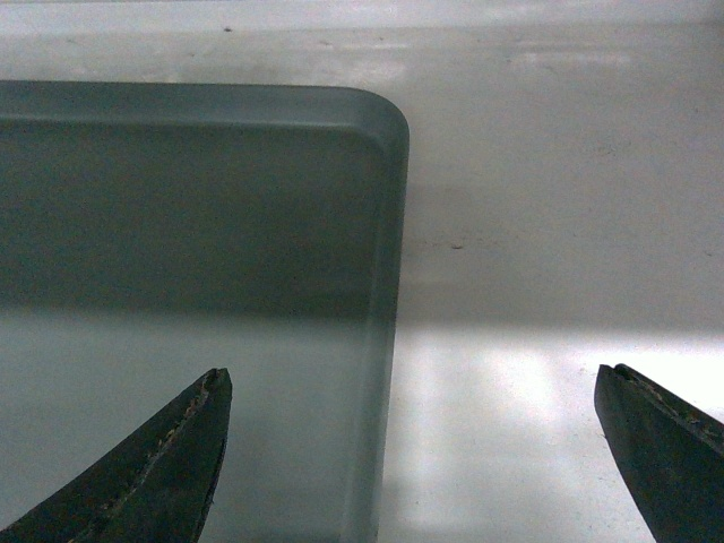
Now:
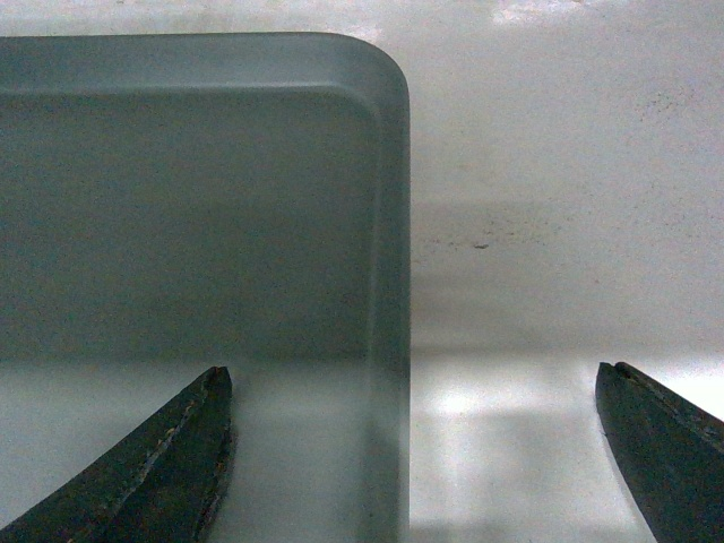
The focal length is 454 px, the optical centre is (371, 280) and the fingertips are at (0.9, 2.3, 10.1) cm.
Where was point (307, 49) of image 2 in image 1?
[334, 99]
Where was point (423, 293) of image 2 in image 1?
[410, 281]
